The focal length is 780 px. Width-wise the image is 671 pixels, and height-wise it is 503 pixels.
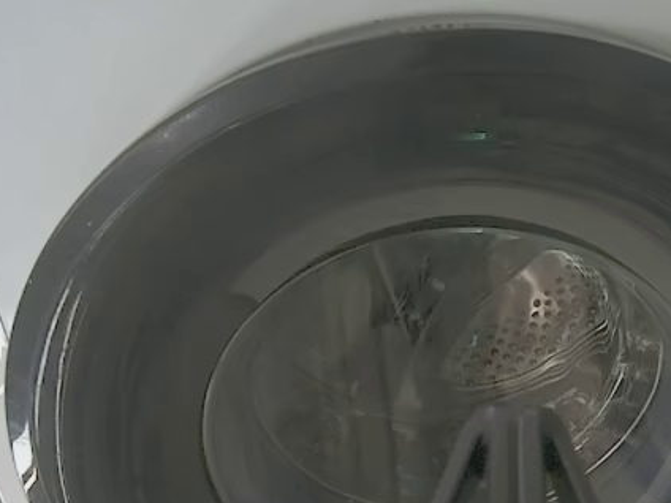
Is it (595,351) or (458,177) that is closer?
(458,177)

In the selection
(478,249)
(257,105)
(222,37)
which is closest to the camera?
(257,105)

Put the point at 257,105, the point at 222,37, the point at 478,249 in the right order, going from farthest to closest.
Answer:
1. the point at 478,249
2. the point at 222,37
3. the point at 257,105

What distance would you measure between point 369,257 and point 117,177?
0.418 feet

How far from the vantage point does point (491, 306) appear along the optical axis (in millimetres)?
449

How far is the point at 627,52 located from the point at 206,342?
9.62 inches

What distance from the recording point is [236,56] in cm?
37.6

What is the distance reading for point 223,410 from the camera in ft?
1.486

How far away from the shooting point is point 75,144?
404 millimetres

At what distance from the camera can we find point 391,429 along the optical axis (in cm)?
49.0

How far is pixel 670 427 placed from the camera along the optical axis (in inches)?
18.27

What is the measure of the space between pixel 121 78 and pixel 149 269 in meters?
0.086

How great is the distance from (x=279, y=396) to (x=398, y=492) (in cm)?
11.3

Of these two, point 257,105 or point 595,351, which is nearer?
point 257,105

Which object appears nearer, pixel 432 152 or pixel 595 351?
pixel 432 152

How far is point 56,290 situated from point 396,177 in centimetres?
16.3

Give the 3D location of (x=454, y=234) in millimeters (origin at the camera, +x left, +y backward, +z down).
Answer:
(-57, -383, -9)

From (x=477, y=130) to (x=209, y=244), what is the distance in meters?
0.131

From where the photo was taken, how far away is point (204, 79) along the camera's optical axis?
382 mm

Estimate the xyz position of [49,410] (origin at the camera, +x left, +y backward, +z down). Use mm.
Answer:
(140, -412, 80)

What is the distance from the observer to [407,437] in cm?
49.2

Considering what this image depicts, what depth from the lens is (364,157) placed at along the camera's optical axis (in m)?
0.349

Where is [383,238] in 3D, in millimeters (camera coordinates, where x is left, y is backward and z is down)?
(-23, -384, -6)
